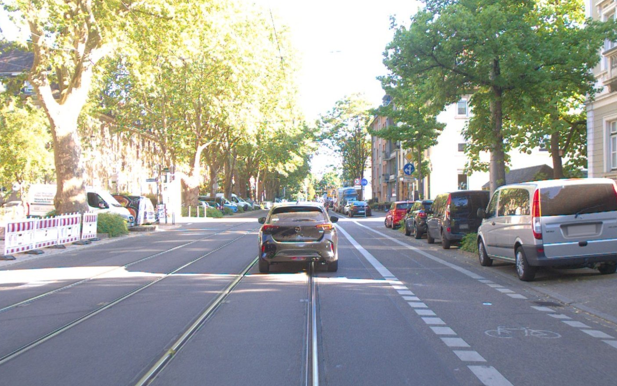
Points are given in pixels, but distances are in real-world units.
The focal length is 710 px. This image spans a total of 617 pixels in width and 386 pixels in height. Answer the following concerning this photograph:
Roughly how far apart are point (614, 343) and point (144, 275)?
389 inches

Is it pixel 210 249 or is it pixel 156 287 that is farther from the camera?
pixel 210 249

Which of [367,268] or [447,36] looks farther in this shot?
[447,36]

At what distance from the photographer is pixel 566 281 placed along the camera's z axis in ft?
43.0

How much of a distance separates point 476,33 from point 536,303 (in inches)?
327

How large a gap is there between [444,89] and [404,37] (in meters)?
2.34

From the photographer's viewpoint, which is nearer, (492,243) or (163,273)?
(163,273)

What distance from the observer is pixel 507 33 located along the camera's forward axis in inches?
734

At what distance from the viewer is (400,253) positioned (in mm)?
20416

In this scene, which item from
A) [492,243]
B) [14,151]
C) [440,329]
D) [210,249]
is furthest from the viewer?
[14,151]

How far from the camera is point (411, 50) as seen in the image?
18.0 m

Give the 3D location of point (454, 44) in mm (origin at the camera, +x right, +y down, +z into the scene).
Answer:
(3837, -3702, 18390)

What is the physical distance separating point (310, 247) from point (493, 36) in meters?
8.02

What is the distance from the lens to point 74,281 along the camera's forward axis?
13.9 meters

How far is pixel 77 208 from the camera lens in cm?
3229

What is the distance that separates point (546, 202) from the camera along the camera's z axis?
43.3 feet

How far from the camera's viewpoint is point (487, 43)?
18717mm

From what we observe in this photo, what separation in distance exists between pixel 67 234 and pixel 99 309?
663 inches

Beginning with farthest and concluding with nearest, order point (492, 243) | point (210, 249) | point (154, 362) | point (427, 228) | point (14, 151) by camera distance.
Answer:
1. point (14, 151)
2. point (427, 228)
3. point (210, 249)
4. point (492, 243)
5. point (154, 362)

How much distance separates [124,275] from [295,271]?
3.58 meters

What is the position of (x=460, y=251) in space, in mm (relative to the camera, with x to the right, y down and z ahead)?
(4537, 1659, 20926)

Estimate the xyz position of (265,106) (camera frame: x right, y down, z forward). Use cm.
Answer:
(-389, -751, 6461)

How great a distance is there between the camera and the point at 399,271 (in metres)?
15.1
